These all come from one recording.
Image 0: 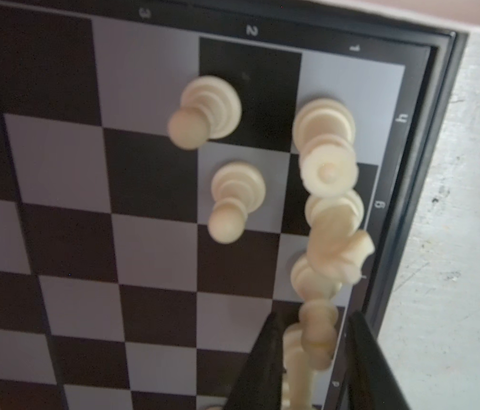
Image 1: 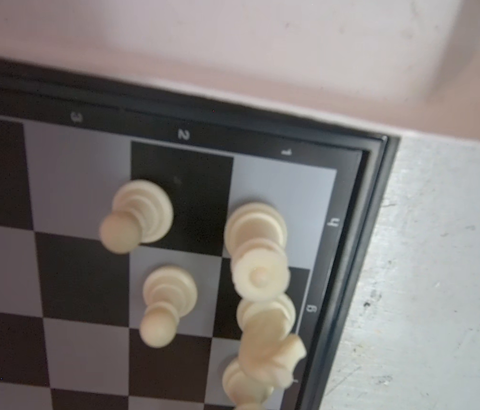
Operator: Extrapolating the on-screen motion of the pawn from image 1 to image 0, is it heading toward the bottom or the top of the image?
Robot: the top
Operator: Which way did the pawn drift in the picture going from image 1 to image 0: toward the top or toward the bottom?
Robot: toward the top
